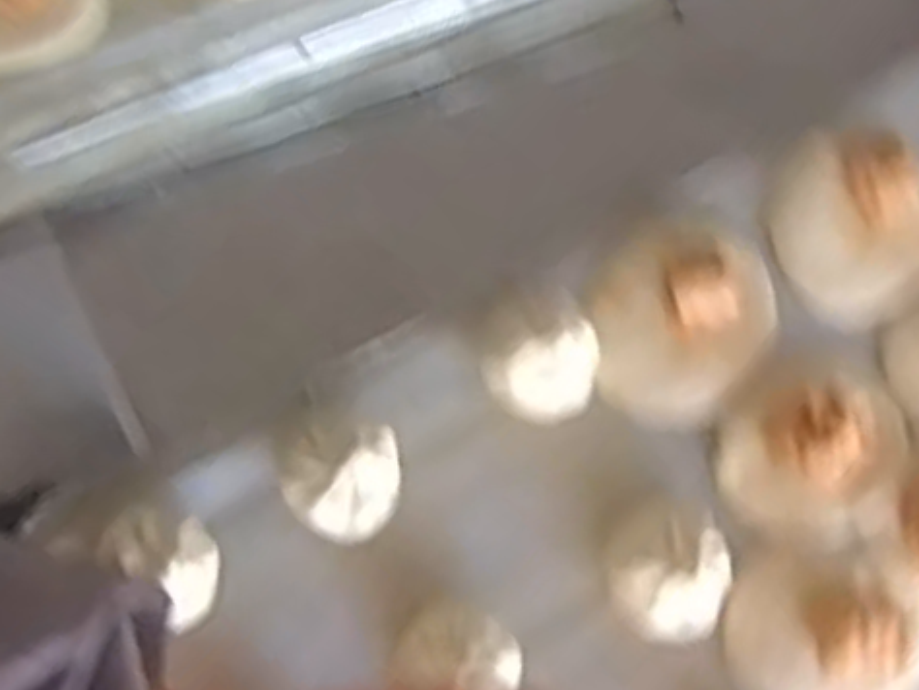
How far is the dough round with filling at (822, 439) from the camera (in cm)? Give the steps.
Endpoints: (712, 454), (908, 453)
Physical span ≈ 9.1 cm
Span in the image = sqrt((908 - 712)^2 + (454 - 453)^2) = 196 px
Focal length ≈ 1300 px
Distance = focal length * physical span / span in the image = 1300 * 9.1 / 196 = 60.4 cm
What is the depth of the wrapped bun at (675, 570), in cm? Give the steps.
Endpoints: (667, 495), (667, 645)
Physical span ≈ 6.8 cm
Span in the image = 645 - 495 = 150 px
Distance = focal length * physical span / span in the image = 1300 * 6.8 / 150 = 58.9 cm
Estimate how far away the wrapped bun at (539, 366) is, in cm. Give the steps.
Endpoints: (539, 292), (539, 424)
Physical span ≈ 6.1 cm
Span in the image = 424 - 292 = 132 px
Distance = focal length * physical span / span in the image = 1300 * 6.1 / 132 = 60.1 cm
